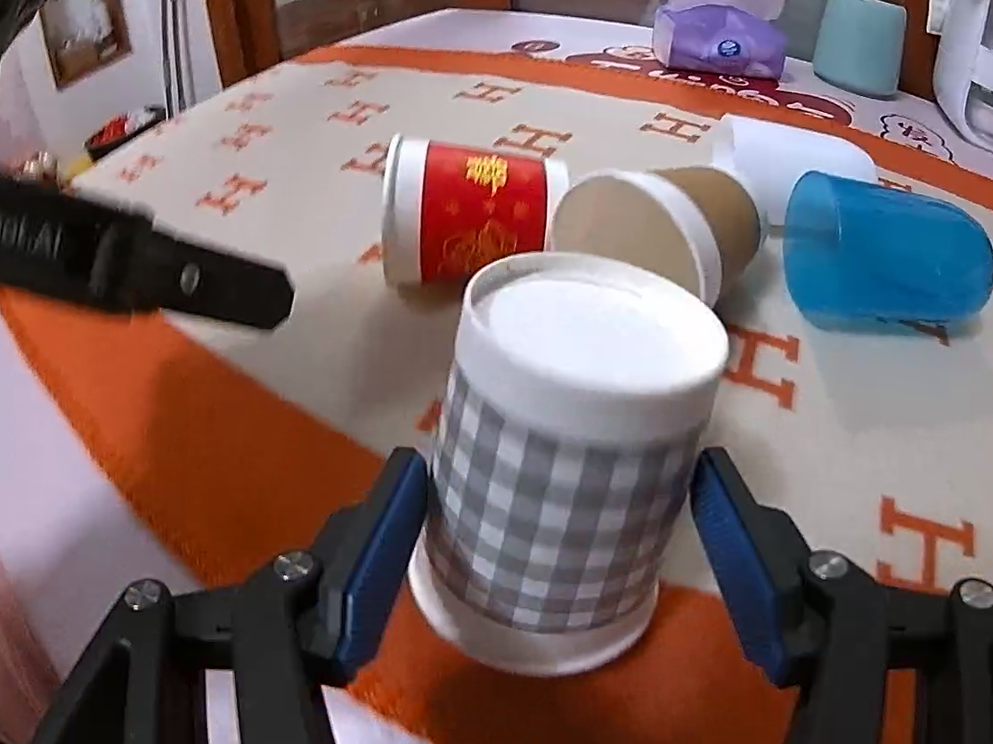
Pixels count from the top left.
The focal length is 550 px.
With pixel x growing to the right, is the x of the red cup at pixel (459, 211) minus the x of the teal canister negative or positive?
negative

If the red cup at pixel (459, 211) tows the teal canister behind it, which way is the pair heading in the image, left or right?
left

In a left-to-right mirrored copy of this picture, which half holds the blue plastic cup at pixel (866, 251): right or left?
left

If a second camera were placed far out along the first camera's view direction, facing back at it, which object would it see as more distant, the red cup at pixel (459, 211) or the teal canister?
the red cup

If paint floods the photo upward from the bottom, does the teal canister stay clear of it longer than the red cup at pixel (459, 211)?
yes

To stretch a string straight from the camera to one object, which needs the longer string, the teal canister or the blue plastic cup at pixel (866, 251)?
the teal canister

